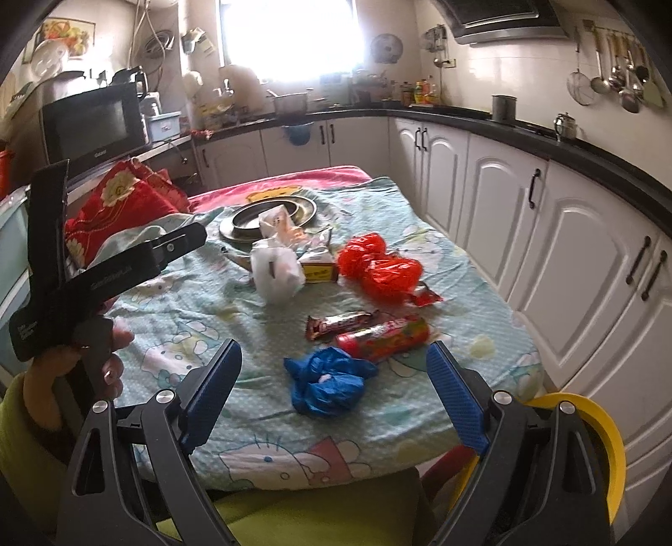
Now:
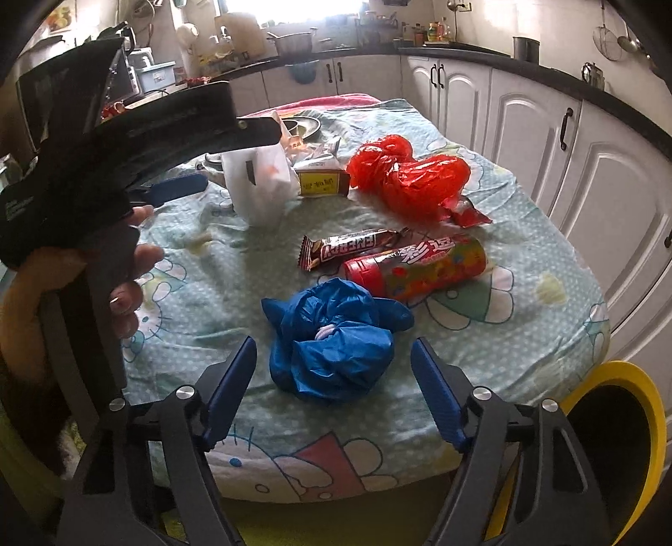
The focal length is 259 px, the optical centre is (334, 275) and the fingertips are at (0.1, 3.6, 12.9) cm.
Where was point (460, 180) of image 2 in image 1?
[416, 276]
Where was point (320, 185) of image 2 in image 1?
[317, 274]
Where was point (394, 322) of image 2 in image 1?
[365, 373]
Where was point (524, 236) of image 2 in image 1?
[468, 308]
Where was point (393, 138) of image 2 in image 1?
[372, 237]
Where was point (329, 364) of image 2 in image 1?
[327, 395]
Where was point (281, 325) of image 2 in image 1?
[298, 375]
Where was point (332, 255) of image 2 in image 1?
[327, 330]
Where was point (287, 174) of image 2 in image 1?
[296, 269]
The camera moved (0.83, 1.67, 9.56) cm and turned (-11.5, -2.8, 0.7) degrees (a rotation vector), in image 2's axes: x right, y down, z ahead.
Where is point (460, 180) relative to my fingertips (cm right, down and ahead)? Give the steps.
Same point in image 1: (416, 276)
Lens distortion: too large to triangulate
Depth ≈ 16.1 cm
Right of the camera ≈ 9.2 cm
Down from the camera ≈ -6.9 cm
From the fingertips = (right, down, depth) - fingertips = (9.2, -6.9, 16.1) - (0.1, 3.6, 12.9) = (9.1, -10.5, 3.2) cm
Between the fingers? no
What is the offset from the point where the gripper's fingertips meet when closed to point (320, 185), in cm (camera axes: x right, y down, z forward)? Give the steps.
Same point in image 1: (317, 274)
Lens distortion: too large to triangulate
Depth ≈ 23.2 cm
Right of the camera ≈ -1.3 cm
Down from the camera ≈ -8.5 cm
From the fingertips = (right, down, depth) - fingertips = (-1.3, -8.5, 23.2) - (0.1, 3.6, 12.9) = (-1.4, -12.1, 10.3) cm
Between the fingers? no
